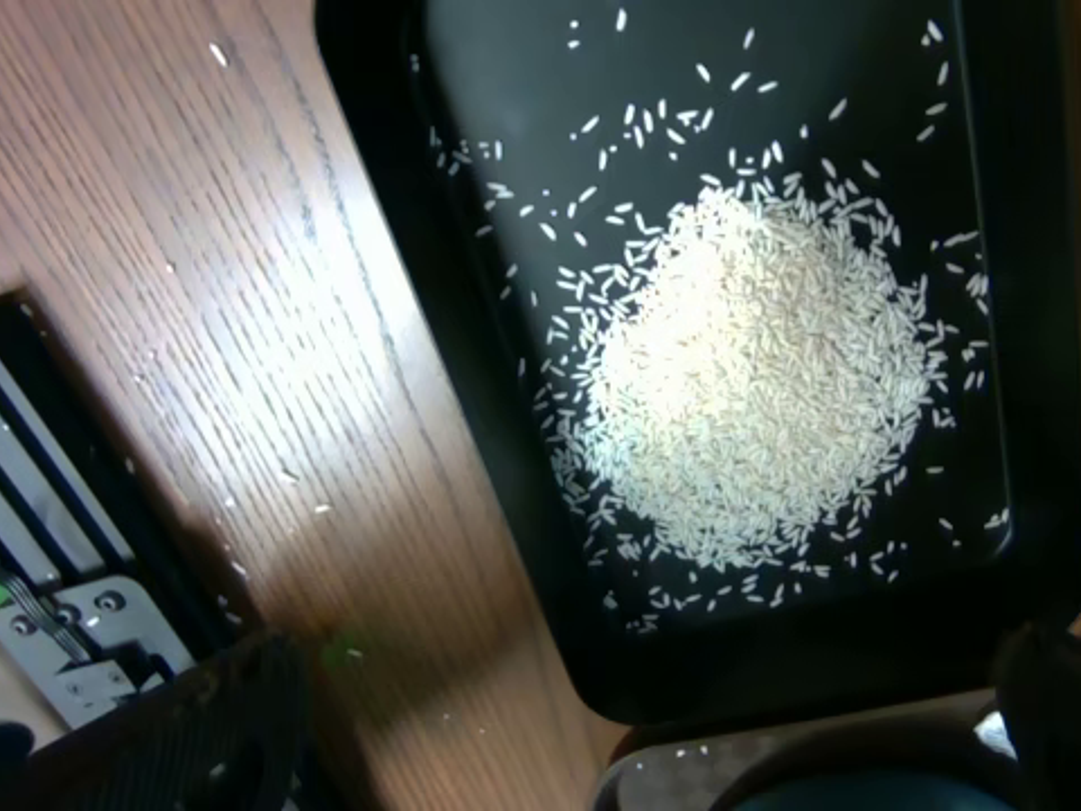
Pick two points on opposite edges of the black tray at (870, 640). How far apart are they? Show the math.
True size ~ 21.3 cm
Edges: (448, 365), (1075, 328)
Size in the image = sqrt((1075 - 448)**2 + (365 - 328)**2) = 628 px
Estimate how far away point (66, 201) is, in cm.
24.7
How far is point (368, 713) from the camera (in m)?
0.34
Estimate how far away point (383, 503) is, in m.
0.29
